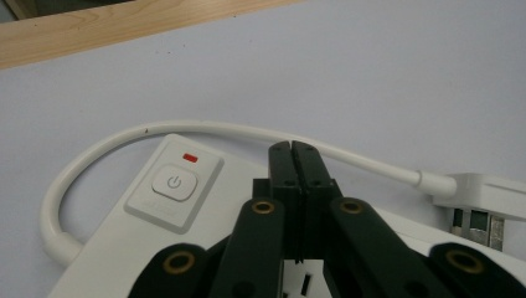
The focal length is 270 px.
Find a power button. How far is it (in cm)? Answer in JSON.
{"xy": [174, 184], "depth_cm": 11.5}
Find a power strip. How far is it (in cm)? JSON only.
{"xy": [178, 206], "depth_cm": 11.0}
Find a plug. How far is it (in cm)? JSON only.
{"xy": [486, 201], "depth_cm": 11.9}
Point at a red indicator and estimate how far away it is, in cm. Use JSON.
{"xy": [190, 158], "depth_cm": 12.3}
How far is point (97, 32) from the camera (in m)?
0.24
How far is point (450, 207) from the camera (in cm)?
15.1
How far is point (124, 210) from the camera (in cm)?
10.9
